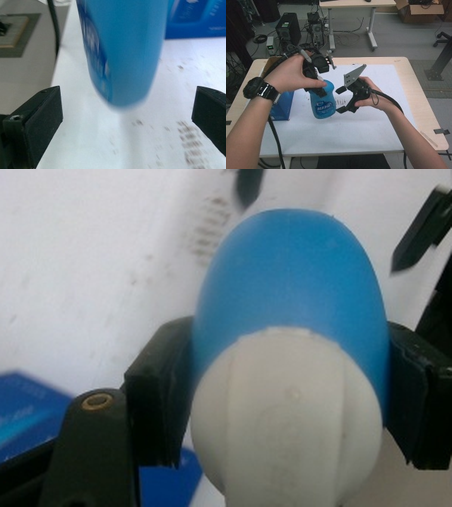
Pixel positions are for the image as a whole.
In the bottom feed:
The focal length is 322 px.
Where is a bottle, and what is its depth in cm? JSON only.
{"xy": [290, 293], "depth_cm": 7.6}
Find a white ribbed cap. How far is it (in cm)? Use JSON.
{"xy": [285, 418], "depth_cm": 6.0}
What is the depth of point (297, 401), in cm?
6.0
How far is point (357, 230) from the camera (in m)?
0.328
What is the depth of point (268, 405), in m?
0.061
